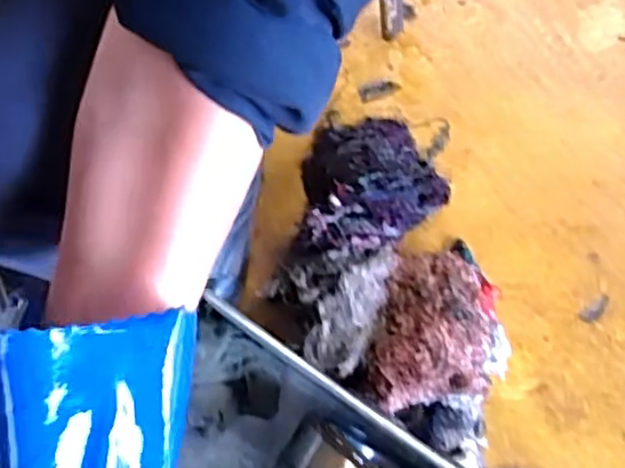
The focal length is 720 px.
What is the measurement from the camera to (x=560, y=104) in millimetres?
851

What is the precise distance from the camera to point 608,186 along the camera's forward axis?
2.698 ft

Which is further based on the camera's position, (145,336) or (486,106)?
(486,106)

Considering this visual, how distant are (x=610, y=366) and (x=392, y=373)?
254 mm

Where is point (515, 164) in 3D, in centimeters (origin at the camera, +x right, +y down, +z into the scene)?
(23.5, -8.0, 83.0)

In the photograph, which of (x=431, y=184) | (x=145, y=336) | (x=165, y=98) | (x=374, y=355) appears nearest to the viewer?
(x=145, y=336)

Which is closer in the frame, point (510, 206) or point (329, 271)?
point (329, 271)

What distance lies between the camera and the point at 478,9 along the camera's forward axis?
875mm

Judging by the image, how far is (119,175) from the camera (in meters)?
0.31

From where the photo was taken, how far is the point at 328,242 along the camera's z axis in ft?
2.46

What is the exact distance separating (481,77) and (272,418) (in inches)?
18.82

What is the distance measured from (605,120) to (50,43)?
0.70 m

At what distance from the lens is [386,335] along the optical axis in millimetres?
735

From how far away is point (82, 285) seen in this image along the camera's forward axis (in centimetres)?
30.3

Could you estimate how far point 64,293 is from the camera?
12.03 inches

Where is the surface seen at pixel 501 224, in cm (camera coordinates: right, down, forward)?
(21.3, -1.1, 81.2)

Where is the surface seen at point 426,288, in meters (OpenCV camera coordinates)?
(0.120, 0.057, 0.758)

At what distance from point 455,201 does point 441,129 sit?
89 millimetres

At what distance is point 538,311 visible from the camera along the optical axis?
791 mm

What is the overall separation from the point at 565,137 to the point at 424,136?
163 millimetres

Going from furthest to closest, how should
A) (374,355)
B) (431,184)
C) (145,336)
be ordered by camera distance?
(431,184), (374,355), (145,336)

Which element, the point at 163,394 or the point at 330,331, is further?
the point at 330,331

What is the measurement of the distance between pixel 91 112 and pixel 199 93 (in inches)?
2.26
